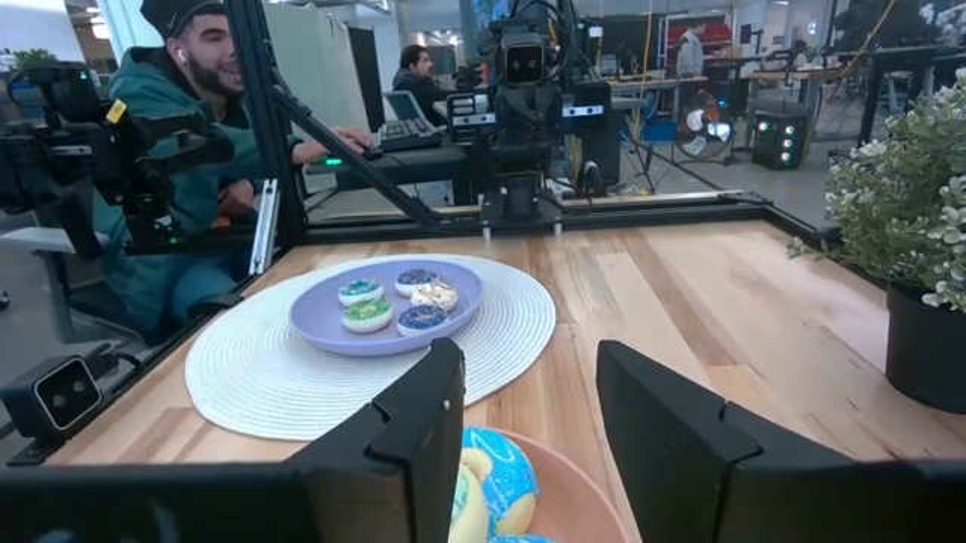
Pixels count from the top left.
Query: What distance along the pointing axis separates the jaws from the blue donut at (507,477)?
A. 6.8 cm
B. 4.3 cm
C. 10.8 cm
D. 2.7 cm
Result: C.
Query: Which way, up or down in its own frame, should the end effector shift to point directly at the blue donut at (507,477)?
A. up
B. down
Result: B.
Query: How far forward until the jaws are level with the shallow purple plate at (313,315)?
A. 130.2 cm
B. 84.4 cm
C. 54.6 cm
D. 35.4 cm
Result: D.
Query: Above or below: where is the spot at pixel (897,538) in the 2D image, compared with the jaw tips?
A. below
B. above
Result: A.
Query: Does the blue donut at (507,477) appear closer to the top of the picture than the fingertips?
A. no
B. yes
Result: A.
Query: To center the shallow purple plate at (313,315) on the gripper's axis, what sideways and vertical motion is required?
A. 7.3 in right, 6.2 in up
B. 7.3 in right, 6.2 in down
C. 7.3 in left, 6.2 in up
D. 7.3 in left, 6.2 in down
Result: D.
